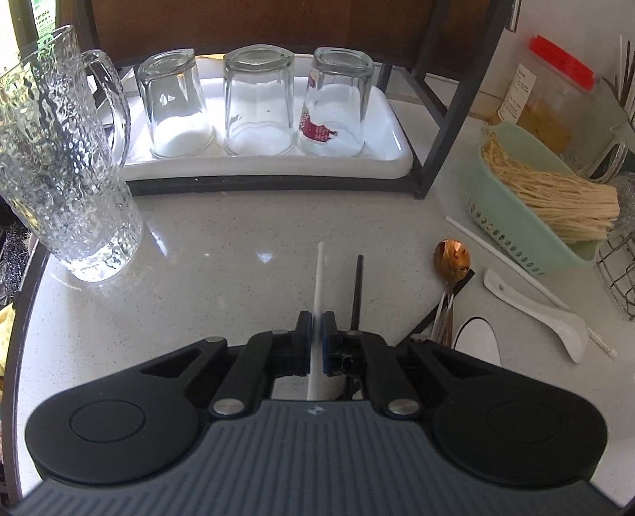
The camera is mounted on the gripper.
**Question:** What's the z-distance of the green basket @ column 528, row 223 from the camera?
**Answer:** 17 centimetres

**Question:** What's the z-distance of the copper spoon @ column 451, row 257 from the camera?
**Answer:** 19 centimetres

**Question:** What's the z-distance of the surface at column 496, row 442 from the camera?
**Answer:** 4 centimetres

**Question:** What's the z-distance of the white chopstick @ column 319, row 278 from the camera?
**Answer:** 18 centimetres

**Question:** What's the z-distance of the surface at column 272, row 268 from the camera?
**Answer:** 19 centimetres

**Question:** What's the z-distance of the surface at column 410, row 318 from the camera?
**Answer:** 18 centimetres

